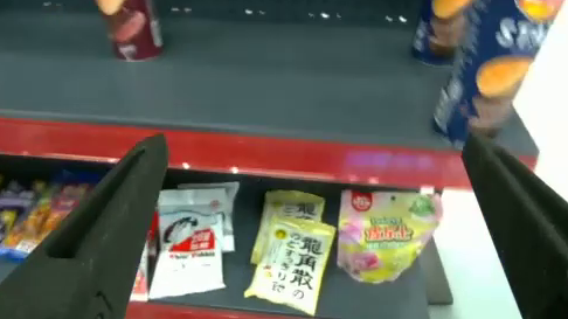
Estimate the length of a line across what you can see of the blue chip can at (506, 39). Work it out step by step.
Actual size ~ 6.1 cm
Endpoints: (467, 20), (535, 54)
Apparent size = sqrt((535 - 467)**2 + (54 - 20)**2) = 76 px
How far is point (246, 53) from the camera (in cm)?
53.8
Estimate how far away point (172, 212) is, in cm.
78.6
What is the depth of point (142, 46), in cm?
50.2
